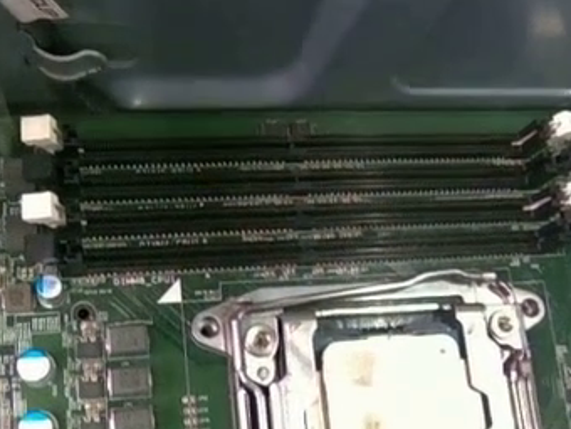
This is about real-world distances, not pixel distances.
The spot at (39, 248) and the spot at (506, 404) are 5 in apart.
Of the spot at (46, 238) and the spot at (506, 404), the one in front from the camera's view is the spot at (46, 238).
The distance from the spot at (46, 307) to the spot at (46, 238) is 1 in.
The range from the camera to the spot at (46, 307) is 7 in.
